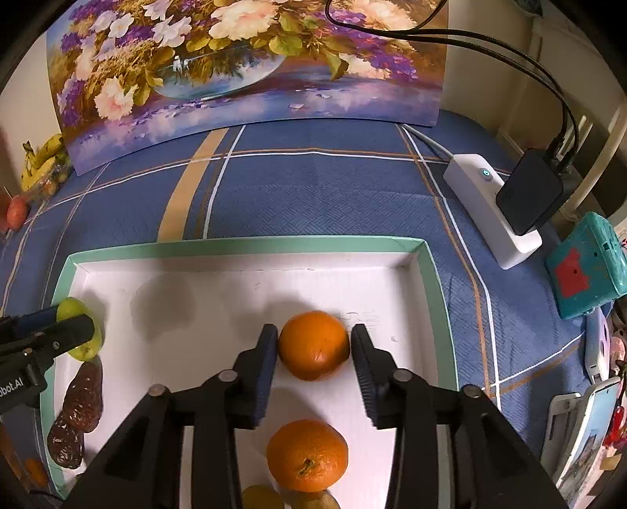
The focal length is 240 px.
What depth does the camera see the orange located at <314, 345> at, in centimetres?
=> Approx. 10.2 cm
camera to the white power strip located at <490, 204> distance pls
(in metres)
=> Approx. 0.156 m
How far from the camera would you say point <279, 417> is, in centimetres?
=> Approx. 11.3 cm
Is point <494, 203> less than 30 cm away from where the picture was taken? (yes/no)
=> Yes
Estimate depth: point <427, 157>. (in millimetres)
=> Approx. 220 mm
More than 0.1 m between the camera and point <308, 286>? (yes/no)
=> Yes
